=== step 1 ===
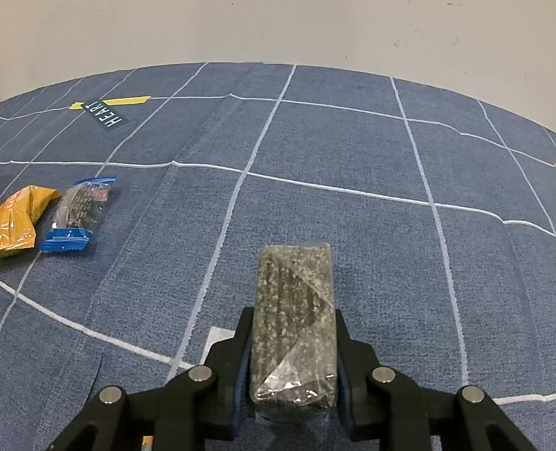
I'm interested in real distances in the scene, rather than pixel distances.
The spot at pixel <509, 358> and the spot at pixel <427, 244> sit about 8.2 cm from each other.
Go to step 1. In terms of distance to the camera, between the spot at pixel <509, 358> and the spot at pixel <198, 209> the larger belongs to the spot at pixel <198, 209>.
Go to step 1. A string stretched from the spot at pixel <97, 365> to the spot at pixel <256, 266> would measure 9.5 cm.
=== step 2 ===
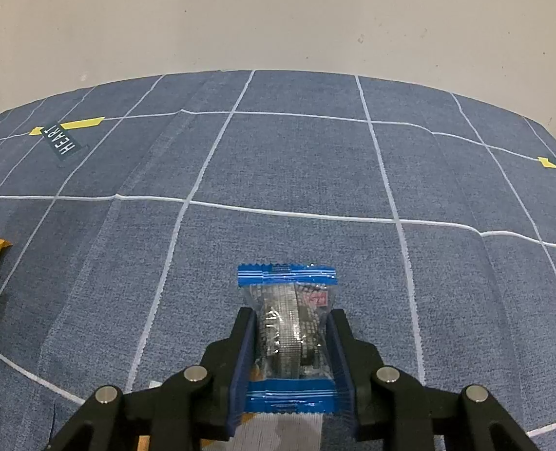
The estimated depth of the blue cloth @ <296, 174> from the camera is 19.9 cm.
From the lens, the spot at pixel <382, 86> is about 31.5 cm away.
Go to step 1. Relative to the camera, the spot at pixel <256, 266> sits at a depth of 15.0 cm.
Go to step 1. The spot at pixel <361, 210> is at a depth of 17.6 cm.
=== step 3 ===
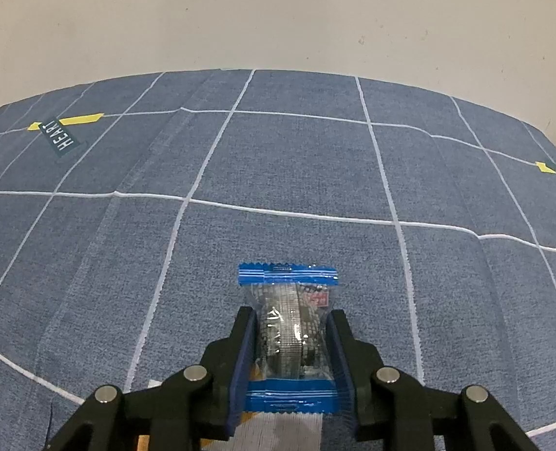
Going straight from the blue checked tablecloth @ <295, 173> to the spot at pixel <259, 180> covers 2.5 cm.
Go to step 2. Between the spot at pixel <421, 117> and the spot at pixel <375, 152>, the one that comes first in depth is the spot at pixel <375, 152>.
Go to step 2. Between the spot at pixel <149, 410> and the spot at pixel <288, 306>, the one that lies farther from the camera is the spot at pixel <288, 306>.
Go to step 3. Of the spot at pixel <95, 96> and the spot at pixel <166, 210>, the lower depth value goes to the spot at pixel <166, 210>.
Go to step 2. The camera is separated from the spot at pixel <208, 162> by 21.1 cm.
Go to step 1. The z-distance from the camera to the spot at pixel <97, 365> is 11.0 cm.
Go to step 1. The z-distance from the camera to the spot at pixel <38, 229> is 16.9 cm.
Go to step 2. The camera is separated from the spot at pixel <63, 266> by 14.9 cm.
